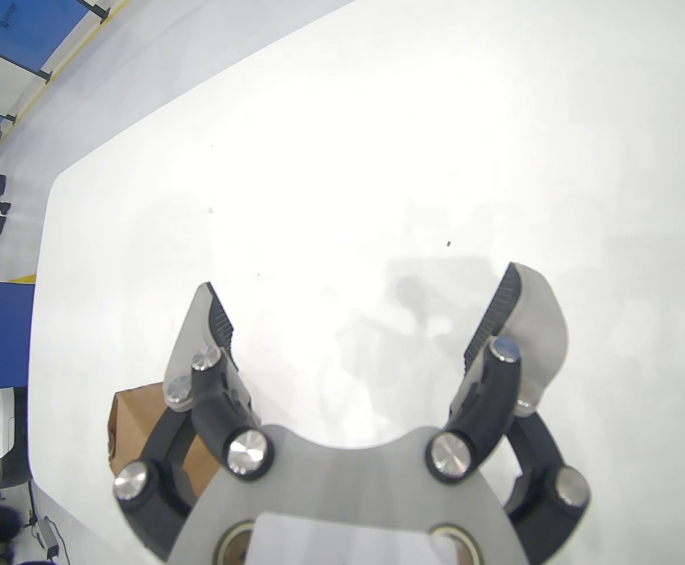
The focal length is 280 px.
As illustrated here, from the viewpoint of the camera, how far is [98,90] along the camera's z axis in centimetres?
214.5

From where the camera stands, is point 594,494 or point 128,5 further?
point 128,5

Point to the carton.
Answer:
(132,415)

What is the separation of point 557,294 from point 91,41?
4.415 m

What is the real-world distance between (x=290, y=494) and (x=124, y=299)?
42.0 centimetres

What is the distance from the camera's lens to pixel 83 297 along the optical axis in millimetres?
422

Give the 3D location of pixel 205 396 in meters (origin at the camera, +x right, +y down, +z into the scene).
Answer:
(-0.035, 0.030, 0.073)

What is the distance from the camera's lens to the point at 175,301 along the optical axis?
1.033 feet

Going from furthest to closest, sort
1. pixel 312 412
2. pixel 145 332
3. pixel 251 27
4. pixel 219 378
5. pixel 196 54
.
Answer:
pixel 196 54 → pixel 251 27 → pixel 145 332 → pixel 312 412 → pixel 219 378

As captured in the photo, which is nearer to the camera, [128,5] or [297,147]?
[297,147]

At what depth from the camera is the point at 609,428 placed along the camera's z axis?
0.143m

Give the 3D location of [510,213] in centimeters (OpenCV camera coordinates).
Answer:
(10.9, -4.4, 17.4)

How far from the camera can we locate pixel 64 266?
18.56 inches

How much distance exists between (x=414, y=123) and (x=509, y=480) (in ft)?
0.808

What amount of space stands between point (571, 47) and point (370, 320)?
22.8 cm

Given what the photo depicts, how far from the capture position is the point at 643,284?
0.142m

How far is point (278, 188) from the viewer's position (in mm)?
262

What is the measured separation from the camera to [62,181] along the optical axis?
0.528m
